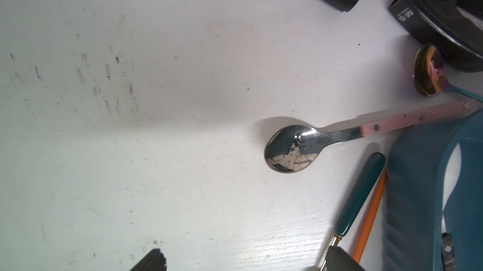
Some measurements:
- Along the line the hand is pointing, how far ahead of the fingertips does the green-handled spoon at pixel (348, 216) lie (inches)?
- 3.0 inches
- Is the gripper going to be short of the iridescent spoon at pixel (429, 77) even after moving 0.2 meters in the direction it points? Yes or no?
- no
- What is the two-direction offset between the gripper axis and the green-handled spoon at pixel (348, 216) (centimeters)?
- 9.8 centimeters to the right; 5.2 centimeters down
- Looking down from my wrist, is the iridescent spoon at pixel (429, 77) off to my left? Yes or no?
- no
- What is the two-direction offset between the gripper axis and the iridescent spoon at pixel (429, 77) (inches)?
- 6.4 inches to the right; 2.5 inches up
